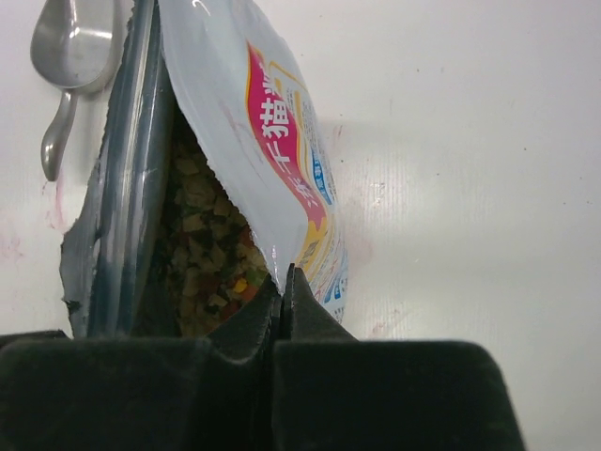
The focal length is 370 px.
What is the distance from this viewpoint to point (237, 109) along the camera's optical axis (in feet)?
0.469

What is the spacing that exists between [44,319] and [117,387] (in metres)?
0.481

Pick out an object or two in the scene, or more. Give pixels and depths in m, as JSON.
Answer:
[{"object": "scoop", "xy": [75, 48], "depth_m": 0.411}]

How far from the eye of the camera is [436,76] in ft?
1.390

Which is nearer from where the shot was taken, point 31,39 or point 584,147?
point 31,39

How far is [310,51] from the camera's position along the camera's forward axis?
419 mm

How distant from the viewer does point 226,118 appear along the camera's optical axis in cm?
13.5

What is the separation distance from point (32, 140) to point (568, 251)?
63.3 centimetres

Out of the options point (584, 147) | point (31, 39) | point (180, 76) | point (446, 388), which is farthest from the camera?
point (584, 147)

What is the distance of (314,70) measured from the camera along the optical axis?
0.419 meters

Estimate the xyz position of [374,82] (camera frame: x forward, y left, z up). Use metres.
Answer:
(0.422, -0.082, 0.167)

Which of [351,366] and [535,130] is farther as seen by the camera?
[535,130]

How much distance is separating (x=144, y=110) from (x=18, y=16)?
0.437m

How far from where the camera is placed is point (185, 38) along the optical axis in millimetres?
123

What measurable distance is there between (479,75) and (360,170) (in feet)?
0.588

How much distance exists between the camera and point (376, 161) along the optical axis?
0.423 m

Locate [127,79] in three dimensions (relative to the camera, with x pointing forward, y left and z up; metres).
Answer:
(0.120, 0.058, 0.049)

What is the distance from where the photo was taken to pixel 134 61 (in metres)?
0.119
